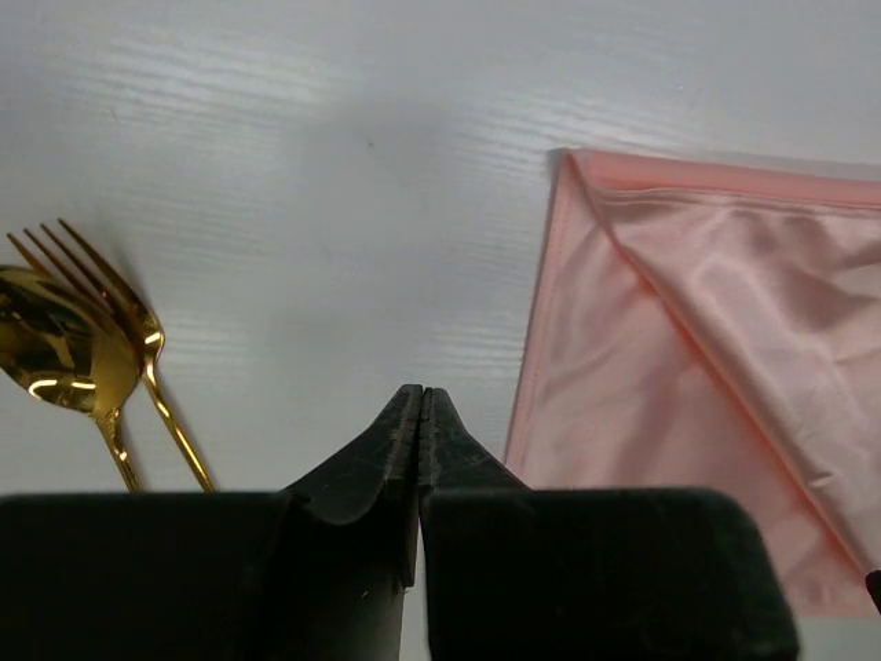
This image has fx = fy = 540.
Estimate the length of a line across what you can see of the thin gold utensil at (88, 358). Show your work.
True span ≈ 3.7 cm
Opposite edges: (48, 401), (118, 327)
Span in the image = √((118 − 48)² + (401 − 327)²) = 102 px
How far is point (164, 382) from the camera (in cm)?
20.8
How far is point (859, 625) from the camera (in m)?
0.336
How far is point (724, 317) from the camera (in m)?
0.239
